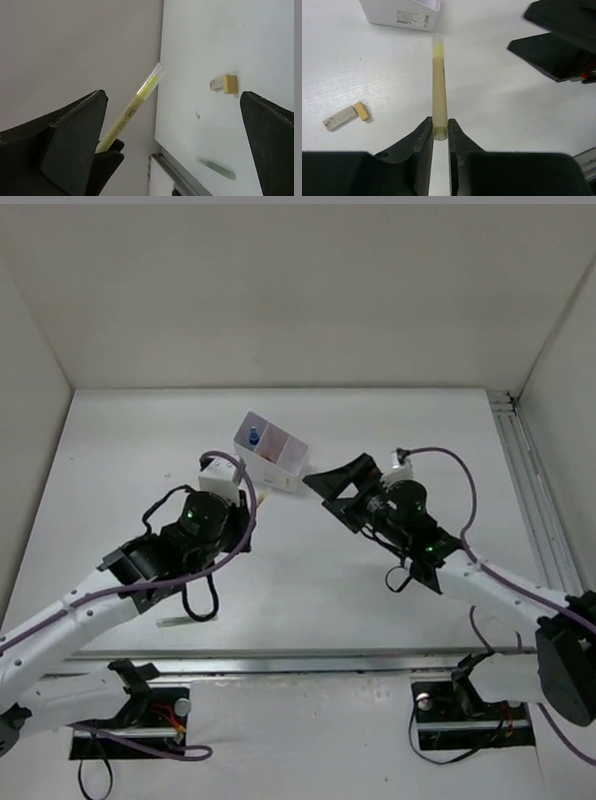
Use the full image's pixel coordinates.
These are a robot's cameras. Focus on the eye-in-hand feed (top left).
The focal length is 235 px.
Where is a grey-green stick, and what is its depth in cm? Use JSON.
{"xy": [218, 170], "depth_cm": 43.0}
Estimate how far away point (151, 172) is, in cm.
78.2
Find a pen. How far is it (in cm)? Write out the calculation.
Position in the image: (133, 106)
Edges: (99, 153), (161, 68)
Size in the image = √((161 − 99)² + (153 − 68)²) = 105 px
Real size ≈ 10.8 cm
Depth = focal length × real size / size in the image = 235 × 10.8 / 105 = 24.2 cm
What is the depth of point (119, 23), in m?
0.750
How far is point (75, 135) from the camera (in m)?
0.106
